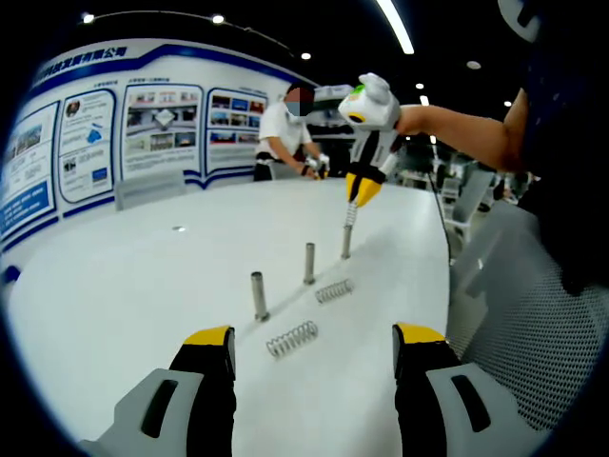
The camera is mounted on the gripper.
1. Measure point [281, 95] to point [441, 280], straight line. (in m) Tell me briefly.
3.21m
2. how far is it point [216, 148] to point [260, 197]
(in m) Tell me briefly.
The distance is about 1.77m.
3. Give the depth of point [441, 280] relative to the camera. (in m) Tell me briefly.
That's 0.28m.
